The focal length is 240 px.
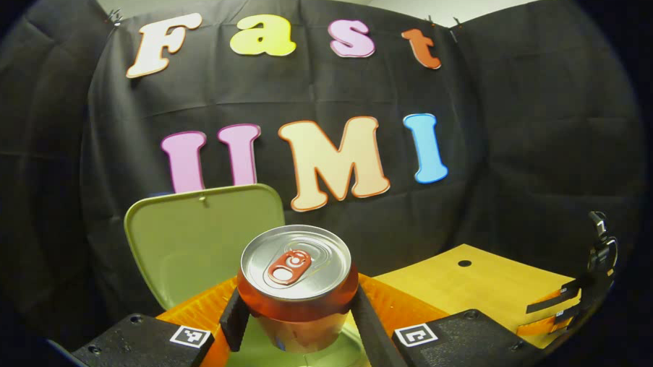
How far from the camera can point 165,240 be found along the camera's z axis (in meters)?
0.18

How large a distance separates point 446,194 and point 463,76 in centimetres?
70.6

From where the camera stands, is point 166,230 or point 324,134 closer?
point 166,230

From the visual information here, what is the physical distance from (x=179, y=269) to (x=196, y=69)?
66.2cm

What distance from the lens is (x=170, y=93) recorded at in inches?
20.34

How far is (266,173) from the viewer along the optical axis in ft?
2.05

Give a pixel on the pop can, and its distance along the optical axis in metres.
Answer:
(296, 283), 0.099 metres

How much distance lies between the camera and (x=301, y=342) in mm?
117

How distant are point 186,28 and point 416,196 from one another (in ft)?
3.55

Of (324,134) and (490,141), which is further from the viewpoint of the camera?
(490,141)

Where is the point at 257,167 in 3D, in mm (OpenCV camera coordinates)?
(-191, -51, 616)

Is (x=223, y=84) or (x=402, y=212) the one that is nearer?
(x=223, y=84)

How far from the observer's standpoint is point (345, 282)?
0.11m

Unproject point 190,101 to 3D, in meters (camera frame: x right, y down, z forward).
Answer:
(-0.393, -0.271, 0.541)

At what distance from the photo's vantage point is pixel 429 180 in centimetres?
79.2

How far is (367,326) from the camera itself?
9.1cm

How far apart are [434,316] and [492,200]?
42.25 inches

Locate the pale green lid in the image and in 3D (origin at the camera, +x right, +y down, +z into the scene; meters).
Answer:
(202, 240), at (-0.124, 0.068, 0.202)

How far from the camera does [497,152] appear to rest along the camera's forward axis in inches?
32.80
